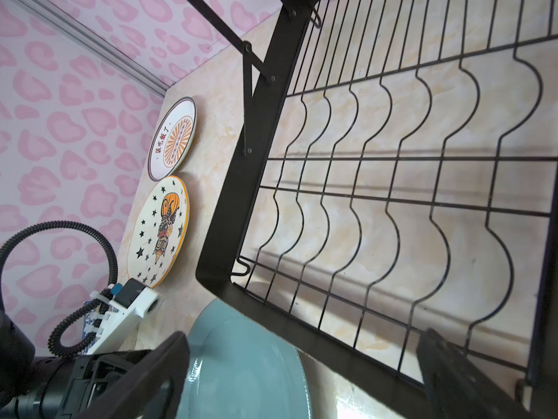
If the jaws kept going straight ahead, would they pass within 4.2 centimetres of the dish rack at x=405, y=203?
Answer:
No.
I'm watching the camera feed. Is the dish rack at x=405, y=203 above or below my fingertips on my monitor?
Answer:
The dish rack at x=405, y=203 appears above the fingertips in the camera image.
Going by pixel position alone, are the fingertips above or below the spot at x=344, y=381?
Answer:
In the picture, the fingertips are above the spot at x=344, y=381.
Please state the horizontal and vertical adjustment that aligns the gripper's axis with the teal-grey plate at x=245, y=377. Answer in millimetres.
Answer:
Move the gripper 62 millimetres left and 199 millimetres down.
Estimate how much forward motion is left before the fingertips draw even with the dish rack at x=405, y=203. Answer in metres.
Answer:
Looks like 0.128 metres.
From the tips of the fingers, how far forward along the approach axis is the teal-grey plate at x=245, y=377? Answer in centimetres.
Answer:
10.2 centimetres or so.
